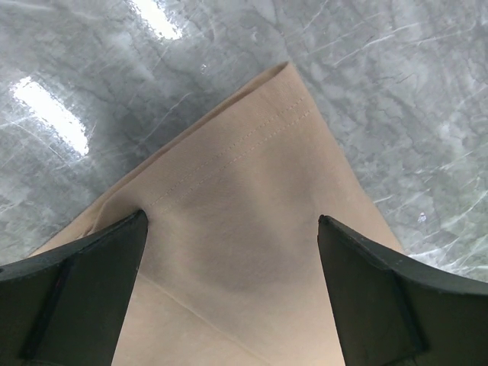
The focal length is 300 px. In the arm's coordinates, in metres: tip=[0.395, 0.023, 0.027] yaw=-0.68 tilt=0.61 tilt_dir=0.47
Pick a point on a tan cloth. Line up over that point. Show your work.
Tan cloth: at (234, 194)
Spot straight below the gripper: (224, 207)
Offset right in the picture ≈ 0.006 m
Offset up in the picture ≈ 0.007 m
Picture right, in the arm's axes = (cos(yaw), sin(yaw)) = (cos(-0.68), sin(-0.68)) = (0.778, -0.629)
Picture up, in the arm's axes = (-sin(yaw), cos(yaw)) = (0.629, 0.778)
Move = offset right * picture right + offset up * picture up = 0.006 * (0.778, -0.629) + 0.007 * (0.629, 0.778) = (0.009, 0.002) m
New position = tip + move = (0.395, 0.023) + (0.009, 0.002) = (0.404, 0.025) m
Length of the move = sqrt(0.009^2 + 0.002^2) = 0.009 m
Lined up to begin with (within 0.02 m)? 0.009 < 0.02, so yes
